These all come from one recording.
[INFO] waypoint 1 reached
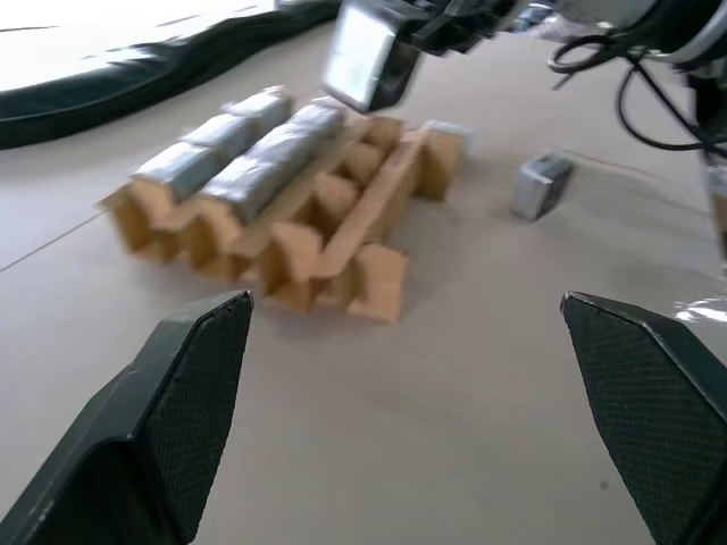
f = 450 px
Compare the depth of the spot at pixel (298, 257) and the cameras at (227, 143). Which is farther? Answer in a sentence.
Of the two, the spot at pixel (298, 257) and the cameras at (227, 143), the farther is the cameras at (227, 143).

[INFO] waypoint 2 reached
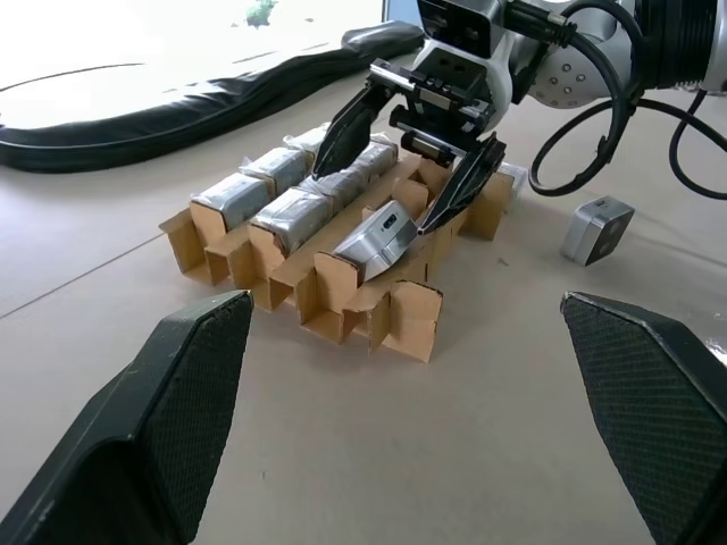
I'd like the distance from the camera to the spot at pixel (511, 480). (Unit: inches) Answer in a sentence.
From where the picture was taken, the spot at pixel (511, 480) is about 7.2 inches away.

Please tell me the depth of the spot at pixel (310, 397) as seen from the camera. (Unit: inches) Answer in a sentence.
The range from the camera to the spot at pixel (310, 397) is 8.4 inches.

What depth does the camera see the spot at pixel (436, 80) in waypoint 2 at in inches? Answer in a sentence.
The z-distance from the camera to the spot at pixel (436, 80) in waypoint 2 is 9.6 inches.

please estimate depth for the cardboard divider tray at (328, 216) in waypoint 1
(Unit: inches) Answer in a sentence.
The cardboard divider tray at (328, 216) in waypoint 1 appears at a camera distance of 10.6 inches.

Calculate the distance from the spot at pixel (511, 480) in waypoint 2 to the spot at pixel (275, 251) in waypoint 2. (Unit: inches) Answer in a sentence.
The spot at pixel (511, 480) in waypoint 2 and the spot at pixel (275, 251) in waypoint 2 sit about 6.3 inches from each other.

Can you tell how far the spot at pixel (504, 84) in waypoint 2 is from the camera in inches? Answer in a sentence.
Measured from the camera, the spot at pixel (504, 84) in waypoint 2 is 9.8 inches away.

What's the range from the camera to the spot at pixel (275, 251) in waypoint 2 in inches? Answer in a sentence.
Looking through the camera, the spot at pixel (275, 251) in waypoint 2 is about 9.7 inches away.

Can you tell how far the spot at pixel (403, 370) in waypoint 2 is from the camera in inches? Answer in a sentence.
The spot at pixel (403, 370) in waypoint 2 lies at roughly 9.0 inches from the camera.

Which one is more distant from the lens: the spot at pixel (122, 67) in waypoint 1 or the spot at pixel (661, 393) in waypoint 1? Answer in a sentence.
Checking the spot at pixel (122, 67) in waypoint 1 against the spot at pixel (661, 393) in waypoint 1, the farther from the camera turns out to be the spot at pixel (122, 67) in waypoint 1.

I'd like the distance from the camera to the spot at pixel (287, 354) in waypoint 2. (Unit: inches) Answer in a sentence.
The image puts the spot at pixel (287, 354) in waypoint 2 at a depth of 9.2 inches.

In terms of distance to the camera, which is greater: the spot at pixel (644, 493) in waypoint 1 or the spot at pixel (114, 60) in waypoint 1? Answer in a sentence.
When the spot at pixel (644, 493) in waypoint 1 and the spot at pixel (114, 60) in waypoint 1 are compared by camera distance, the farther is the spot at pixel (114, 60) in waypoint 1.

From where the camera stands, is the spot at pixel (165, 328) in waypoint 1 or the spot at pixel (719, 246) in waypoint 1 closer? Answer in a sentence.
Comparing the spot at pixel (165, 328) in waypoint 1 and the spot at pixel (719, 246) in waypoint 1, the smaller distance from the camera belongs to the spot at pixel (165, 328) in waypoint 1.

